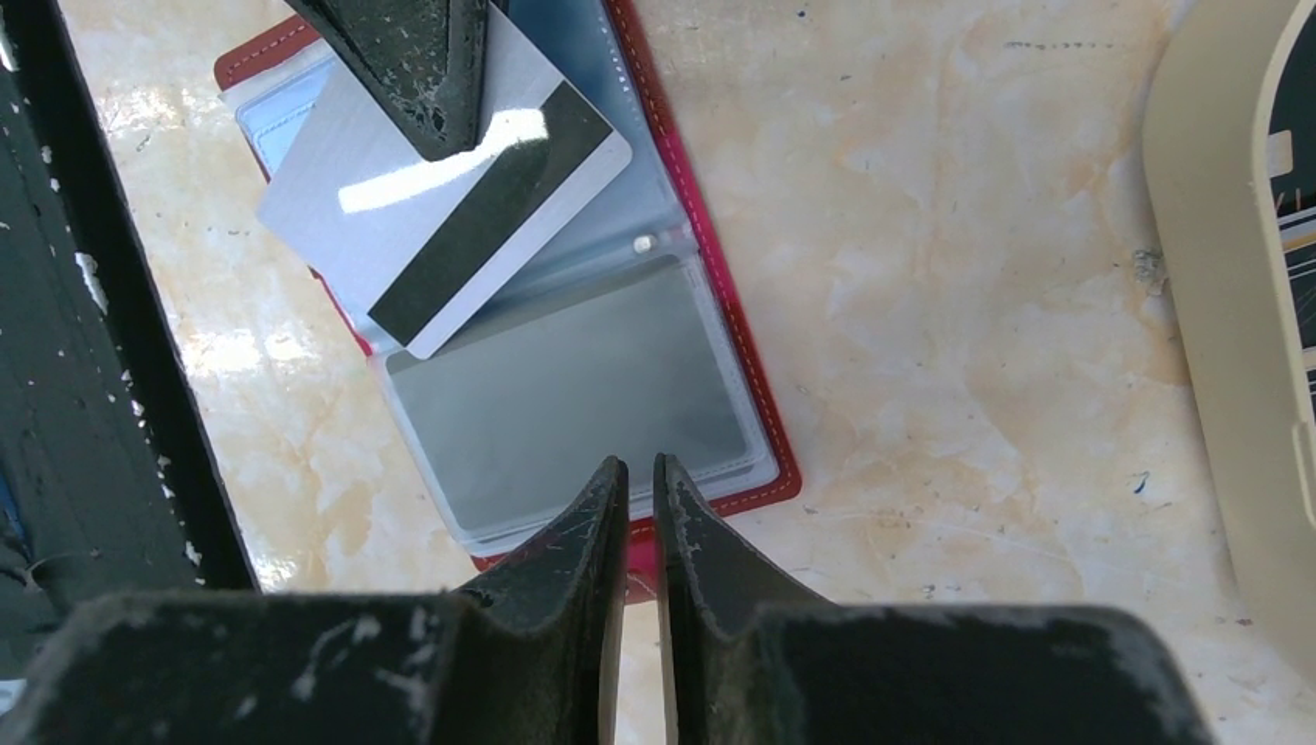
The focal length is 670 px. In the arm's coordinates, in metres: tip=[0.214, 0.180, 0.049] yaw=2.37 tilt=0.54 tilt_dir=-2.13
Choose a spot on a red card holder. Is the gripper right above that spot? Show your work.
Red card holder: pixel (286, 39)
Where the gripper would land: (653, 427)
Gap right in the picture ≈ -0.093 m
Gap up in the picture ≈ 0.092 m
Picture right, in the arm's axes = (cos(yaw), sin(yaw)) = (cos(2.37), sin(2.37)) = (-0.717, 0.697)
Picture up, in the arm's axes = (-sin(yaw), cos(yaw)) = (-0.697, -0.717)
Move = gap right × picture right + gap up × picture up = -0.093 × (-0.717, 0.697) + 0.092 × (-0.697, -0.717) = (0.003, -0.131) m
Goal = tip + move = (0.214, 0.180) + (0.003, -0.131) = (0.217, 0.049) m
Length of the move = √(0.003² + (-0.131)²) = 0.131 m
Lined up (within 0.02 m)? 0.131 ≥ 0.02, so no
